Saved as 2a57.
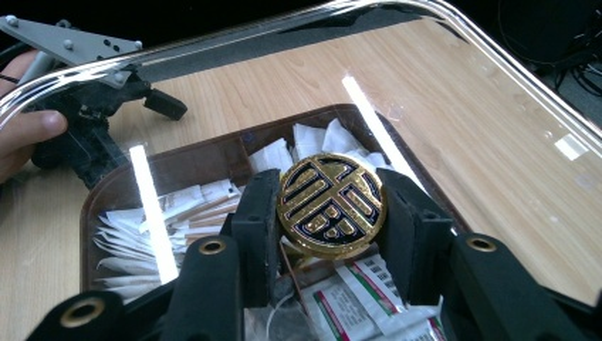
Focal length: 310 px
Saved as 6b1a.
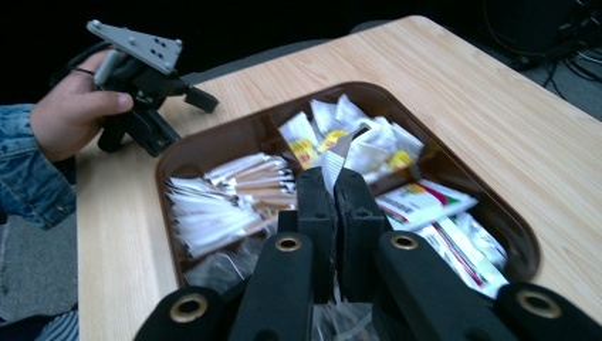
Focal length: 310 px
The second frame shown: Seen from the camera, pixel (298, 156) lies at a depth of 0.324 m.
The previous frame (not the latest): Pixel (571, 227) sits 0.285 m from the camera.
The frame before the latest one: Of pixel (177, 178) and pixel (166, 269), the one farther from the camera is pixel (177, 178).
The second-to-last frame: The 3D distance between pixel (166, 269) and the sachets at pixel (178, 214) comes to 0.052 m.
